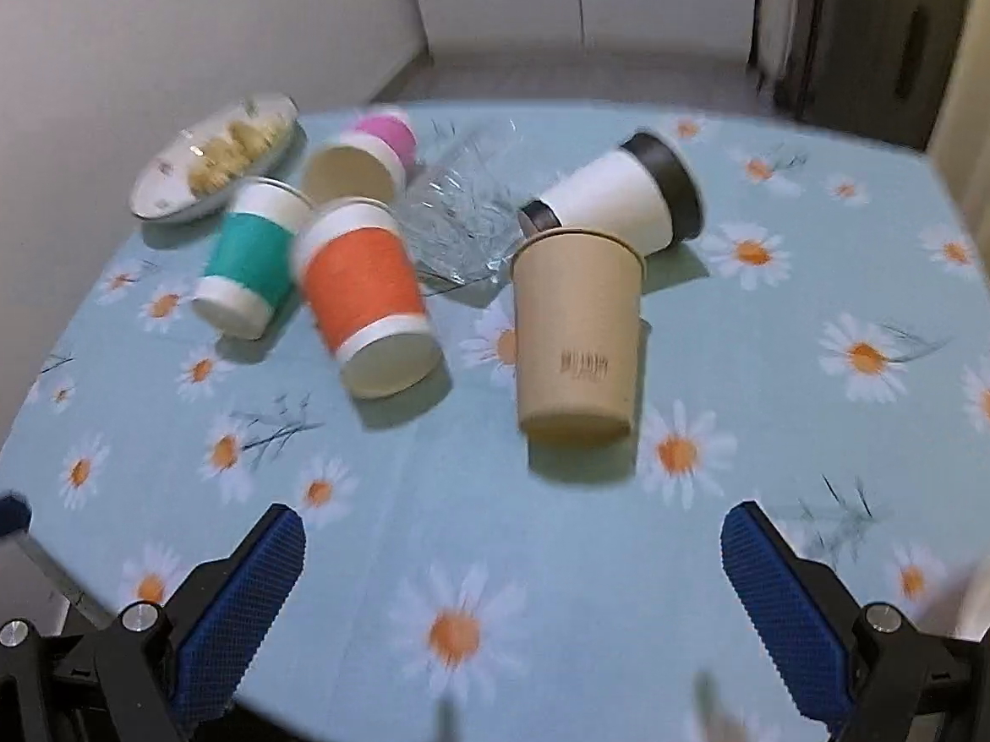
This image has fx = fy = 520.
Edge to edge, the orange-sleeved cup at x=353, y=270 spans 2.2 in.
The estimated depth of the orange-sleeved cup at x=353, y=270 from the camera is 10.0 in.
